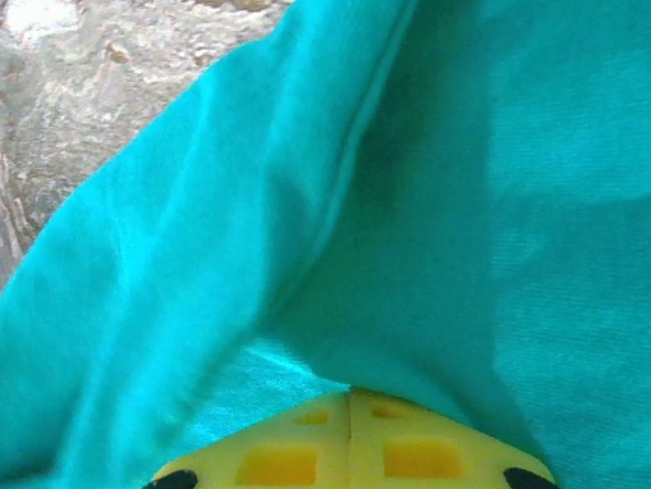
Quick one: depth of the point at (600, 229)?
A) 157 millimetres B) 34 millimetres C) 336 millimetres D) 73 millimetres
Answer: D
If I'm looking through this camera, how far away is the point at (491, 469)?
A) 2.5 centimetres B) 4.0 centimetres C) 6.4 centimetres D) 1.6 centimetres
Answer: C
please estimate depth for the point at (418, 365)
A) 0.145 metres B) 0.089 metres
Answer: B
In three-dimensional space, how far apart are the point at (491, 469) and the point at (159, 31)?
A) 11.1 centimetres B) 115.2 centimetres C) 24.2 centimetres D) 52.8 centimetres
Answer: A
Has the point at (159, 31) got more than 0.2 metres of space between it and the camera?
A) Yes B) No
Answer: B
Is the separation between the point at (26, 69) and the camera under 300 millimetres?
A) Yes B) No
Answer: A
